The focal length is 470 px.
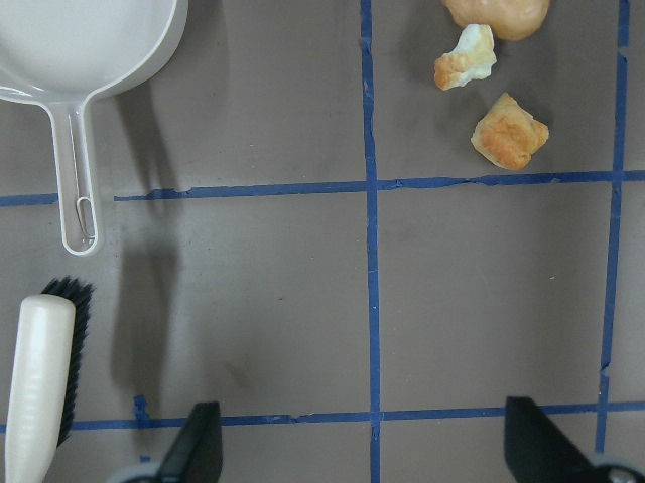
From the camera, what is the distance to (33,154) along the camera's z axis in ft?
1.375

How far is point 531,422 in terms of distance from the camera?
0.127 meters

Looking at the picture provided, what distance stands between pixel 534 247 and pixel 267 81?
270 millimetres

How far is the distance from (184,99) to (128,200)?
0.340 feet

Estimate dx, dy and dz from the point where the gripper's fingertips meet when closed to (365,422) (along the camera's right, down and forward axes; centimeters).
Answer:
(2.6, 11.0, 27.4)

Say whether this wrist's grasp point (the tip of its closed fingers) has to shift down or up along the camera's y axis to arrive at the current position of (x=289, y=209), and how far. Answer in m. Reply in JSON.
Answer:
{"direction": "up", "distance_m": 0.086}

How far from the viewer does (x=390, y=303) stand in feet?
1.373

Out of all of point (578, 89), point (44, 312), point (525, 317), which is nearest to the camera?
point (44, 312)

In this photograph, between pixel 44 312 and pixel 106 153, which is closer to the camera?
pixel 44 312

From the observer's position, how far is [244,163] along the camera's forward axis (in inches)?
16.11

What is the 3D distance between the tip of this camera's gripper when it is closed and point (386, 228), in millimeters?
263

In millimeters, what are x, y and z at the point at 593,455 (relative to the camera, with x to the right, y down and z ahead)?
(246, 196, 427)

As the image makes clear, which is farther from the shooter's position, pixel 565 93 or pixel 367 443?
pixel 367 443

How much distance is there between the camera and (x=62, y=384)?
0.348 m

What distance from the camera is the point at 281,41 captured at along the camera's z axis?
0.394 m

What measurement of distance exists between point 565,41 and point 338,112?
193 mm

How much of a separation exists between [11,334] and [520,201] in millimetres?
481

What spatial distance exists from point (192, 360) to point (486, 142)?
1.059ft

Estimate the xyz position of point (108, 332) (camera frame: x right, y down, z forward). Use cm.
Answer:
(-20.1, 8.5, 43.6)

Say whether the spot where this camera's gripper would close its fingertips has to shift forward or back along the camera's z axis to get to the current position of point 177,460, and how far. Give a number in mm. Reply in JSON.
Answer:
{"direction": "back", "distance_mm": 47}

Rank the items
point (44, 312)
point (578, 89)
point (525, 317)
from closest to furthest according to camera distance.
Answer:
point (44, 312) → point (578, 89) → point (525, 317)

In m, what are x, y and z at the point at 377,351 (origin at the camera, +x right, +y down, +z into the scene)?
(0.048, 0.100, 0.425)

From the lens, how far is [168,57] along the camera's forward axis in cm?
39.1

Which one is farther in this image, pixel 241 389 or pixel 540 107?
pixel 241 389

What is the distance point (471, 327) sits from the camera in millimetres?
417

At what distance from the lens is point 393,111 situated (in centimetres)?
39.6
